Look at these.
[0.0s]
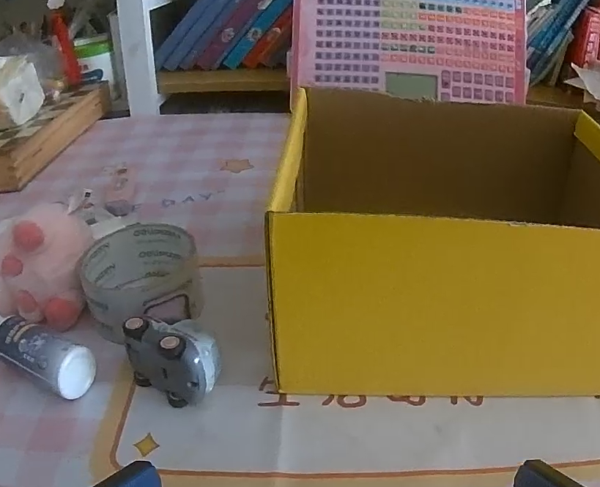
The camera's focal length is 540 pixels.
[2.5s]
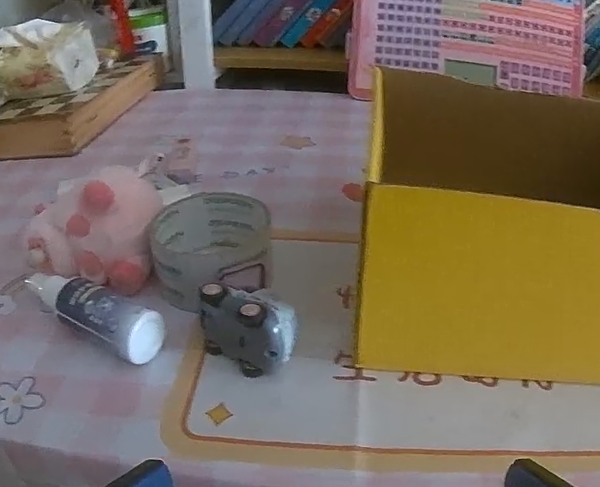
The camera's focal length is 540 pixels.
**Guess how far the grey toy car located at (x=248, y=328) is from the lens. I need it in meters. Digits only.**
0.285

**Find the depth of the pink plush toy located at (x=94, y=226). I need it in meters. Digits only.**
0.344

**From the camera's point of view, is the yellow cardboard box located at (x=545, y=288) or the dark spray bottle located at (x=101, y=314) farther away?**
dark spray bottle

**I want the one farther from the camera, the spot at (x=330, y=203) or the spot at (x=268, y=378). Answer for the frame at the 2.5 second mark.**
spot at (x=330, y=203)

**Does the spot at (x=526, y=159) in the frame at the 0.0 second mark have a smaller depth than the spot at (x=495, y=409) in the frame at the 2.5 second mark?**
No

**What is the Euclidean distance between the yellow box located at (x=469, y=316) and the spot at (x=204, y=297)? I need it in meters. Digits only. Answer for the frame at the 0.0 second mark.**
0.195

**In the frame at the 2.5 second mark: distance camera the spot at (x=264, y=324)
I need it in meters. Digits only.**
0.282

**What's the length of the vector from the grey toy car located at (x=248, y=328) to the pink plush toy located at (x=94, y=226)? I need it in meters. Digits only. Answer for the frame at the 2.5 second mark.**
0.136

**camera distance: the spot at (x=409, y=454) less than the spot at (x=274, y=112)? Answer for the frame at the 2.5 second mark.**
Yes

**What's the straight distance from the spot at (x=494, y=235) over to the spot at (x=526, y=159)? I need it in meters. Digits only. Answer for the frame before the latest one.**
0.228

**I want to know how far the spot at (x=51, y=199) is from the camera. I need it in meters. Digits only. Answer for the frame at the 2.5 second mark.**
0.491

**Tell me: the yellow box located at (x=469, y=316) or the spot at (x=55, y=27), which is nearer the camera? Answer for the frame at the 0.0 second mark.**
yellow box located at (x=469, y=316)

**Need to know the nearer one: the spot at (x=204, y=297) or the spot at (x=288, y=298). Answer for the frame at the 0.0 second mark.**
spot at (x=288, y=298)

